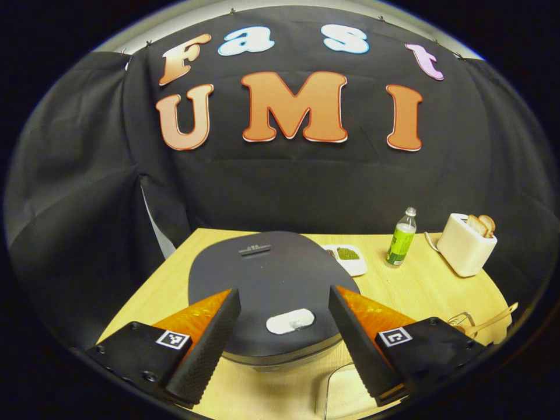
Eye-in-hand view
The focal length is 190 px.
Straight-line distance, the rice cooker located at [270, 280] to the surface at [203, 195]: sixty-eight centimetres.
Between the pale button located at [289, 321] and the surface at [342, 179], the distance is fifty-eight centimetres.
Seen from the camera, the pale button located at [289, 321] lies at a depth of sixteen centimetres.
The depth of the surface at [203, 195] exceeds that of the green bottle located at [401, 240] by thirty-two centimetres.
Seen from the camera, the rice cooker located at [270, 280] lies at a depth of twenty-two centimetres.
The surface at [302, 224] is at a depth of seventy-five centimetres.
The scene depth at the surface at [342, 179] is sixty-four centimetres.
The distance from the camera to the surface at [257, 112] is fifty-seven centimetres.
